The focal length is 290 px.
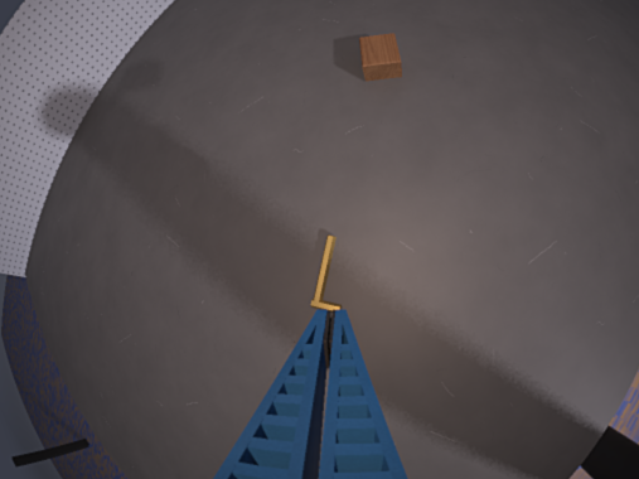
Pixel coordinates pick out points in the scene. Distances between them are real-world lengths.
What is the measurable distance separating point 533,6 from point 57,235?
0.884m

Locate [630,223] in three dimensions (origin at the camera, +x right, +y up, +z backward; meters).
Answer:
(0.294, 0.010, -0.155)

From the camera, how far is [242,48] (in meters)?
0.324

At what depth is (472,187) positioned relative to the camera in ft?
0.698

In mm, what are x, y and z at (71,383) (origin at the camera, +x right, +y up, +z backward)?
(-456, -264, -338)

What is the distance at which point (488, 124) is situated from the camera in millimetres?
215

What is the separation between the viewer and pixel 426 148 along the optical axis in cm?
23.0

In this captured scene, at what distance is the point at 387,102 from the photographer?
0.248 m

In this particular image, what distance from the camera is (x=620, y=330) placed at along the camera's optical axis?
0.478 ft

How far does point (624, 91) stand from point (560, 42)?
0.103 metres

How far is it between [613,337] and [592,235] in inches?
3.90

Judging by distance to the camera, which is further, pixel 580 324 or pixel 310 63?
pixel 310 63

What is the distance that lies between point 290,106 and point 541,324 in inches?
12.41

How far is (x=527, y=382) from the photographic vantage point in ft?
0.563

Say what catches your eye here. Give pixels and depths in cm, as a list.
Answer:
- block (379, 57): 23.1 cm
- hex key (324, 276): 23.1 cm

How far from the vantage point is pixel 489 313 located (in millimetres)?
193

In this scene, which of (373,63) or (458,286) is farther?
(373,63)

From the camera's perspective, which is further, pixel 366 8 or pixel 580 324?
pixel 366 8
